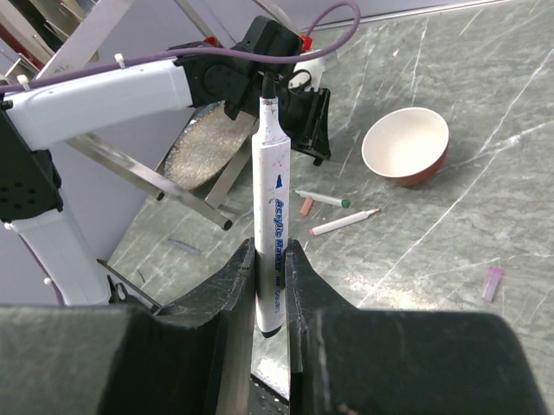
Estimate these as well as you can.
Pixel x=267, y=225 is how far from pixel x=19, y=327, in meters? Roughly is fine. 0.09m.
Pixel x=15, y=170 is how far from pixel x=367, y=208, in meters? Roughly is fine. 0.44m.
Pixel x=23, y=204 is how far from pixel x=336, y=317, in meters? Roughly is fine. 0.44m.
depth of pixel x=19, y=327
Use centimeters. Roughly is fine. 3cm.
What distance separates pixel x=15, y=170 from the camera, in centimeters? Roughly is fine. 34cm.
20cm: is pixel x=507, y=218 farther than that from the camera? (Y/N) Y.
